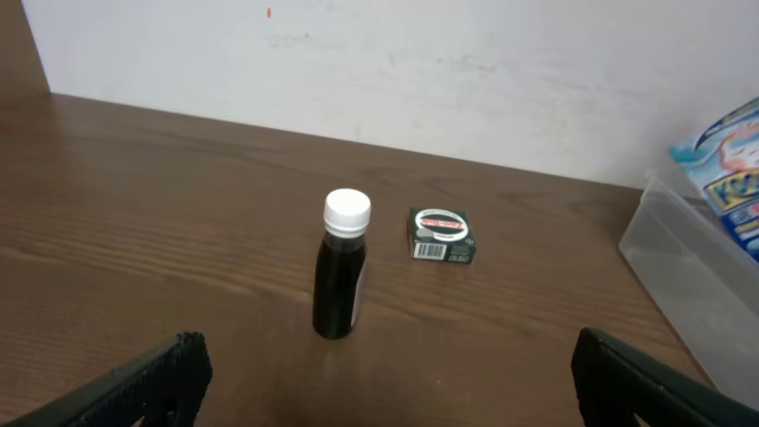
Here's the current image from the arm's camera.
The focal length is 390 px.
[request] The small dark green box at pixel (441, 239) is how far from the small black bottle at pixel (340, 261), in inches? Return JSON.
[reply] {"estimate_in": 5.9}
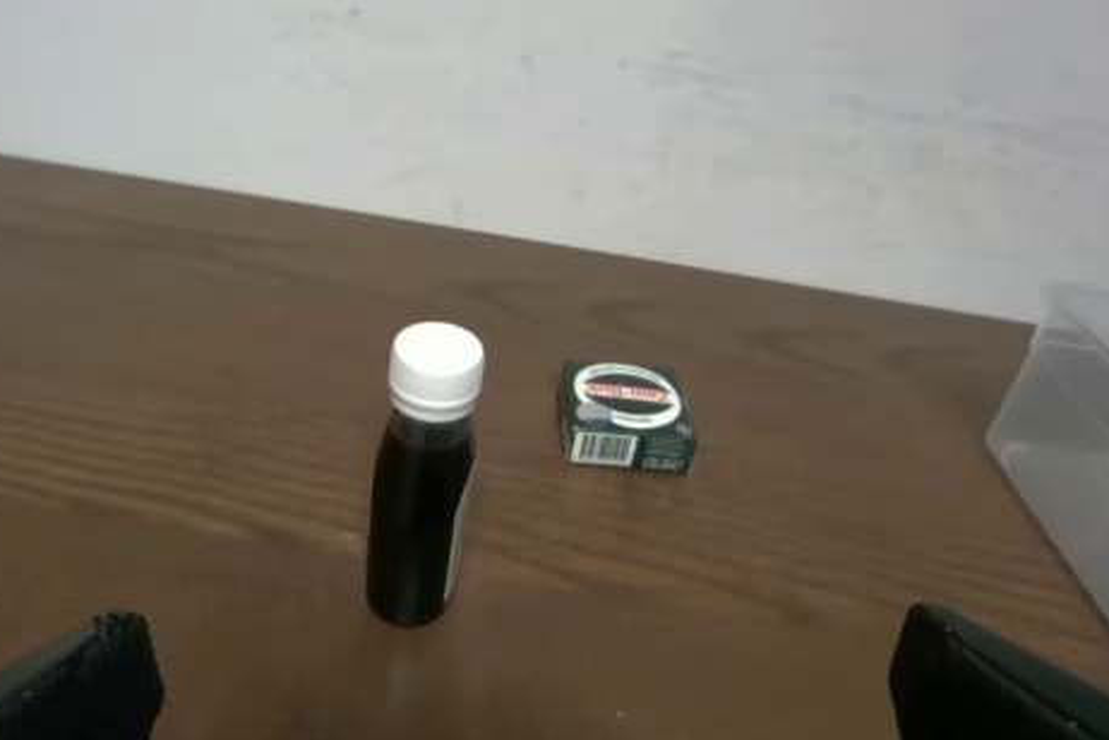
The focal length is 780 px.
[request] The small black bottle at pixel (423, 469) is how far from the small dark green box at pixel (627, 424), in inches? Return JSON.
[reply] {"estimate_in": 5.9}
